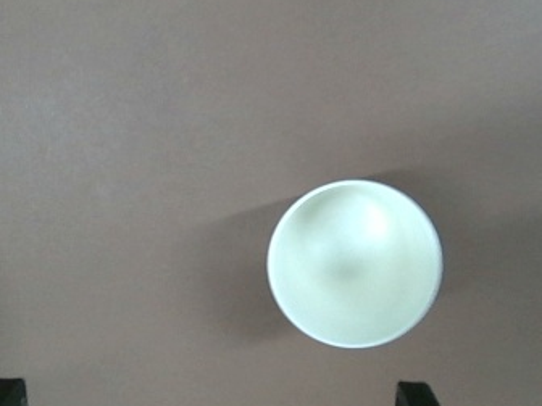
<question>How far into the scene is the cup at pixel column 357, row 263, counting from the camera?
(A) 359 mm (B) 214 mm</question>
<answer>(A) 359 mm</answer>
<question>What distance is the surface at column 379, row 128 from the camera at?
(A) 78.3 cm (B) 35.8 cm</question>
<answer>(B) 35.8 cm</answer>
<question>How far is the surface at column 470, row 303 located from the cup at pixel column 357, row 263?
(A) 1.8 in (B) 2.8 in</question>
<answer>(B) 2.8 in</answer>
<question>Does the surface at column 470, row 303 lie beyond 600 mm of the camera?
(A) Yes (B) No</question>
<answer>(B) No</answer>
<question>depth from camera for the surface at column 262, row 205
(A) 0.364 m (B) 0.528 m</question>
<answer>(A) 0.364 m</answer>
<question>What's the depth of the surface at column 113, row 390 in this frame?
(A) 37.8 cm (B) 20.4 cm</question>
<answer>(A) 37.8 cm</answer>
